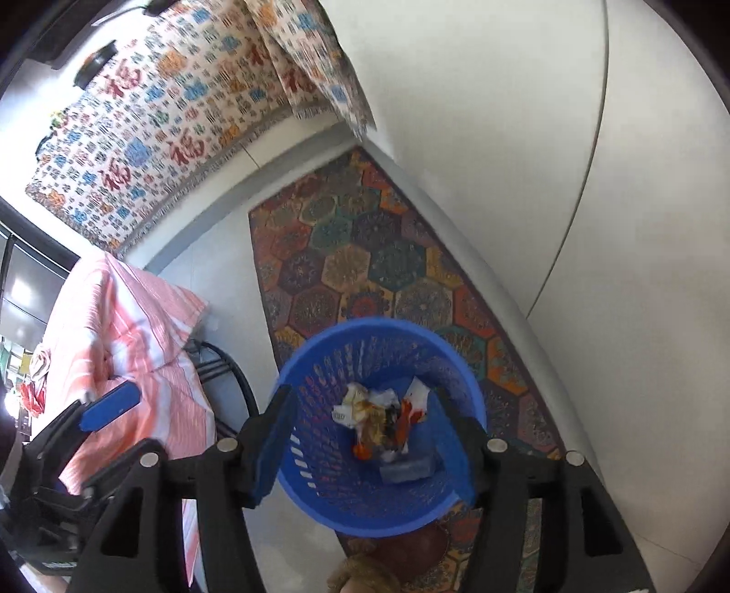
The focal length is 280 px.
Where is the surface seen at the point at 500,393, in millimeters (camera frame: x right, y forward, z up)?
(247, 438, -143)

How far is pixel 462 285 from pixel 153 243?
105.7 cm

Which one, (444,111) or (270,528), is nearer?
(444,111)

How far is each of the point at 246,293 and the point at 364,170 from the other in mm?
496

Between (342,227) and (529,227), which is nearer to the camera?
(529,227)

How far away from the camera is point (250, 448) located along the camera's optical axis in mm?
71

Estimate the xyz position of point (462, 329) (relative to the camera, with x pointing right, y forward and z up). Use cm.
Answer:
(19.2, 50.2, -3.0)

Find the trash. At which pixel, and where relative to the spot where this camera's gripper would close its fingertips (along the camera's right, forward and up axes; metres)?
(388, 420), offset (0.043, 0.286, -0.132)

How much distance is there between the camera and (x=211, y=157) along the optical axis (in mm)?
698

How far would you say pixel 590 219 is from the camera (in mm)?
165

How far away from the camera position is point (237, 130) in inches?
26.16

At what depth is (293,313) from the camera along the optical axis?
2.124 ft

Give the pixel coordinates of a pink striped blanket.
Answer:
(123,329)

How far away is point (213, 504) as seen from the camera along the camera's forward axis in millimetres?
46

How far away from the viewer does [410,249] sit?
60.2 centimetres

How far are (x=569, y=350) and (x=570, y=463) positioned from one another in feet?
1.01

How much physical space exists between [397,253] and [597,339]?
455 mm

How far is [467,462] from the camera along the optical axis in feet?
0.22

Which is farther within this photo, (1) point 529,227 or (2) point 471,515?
(2) point 471,515
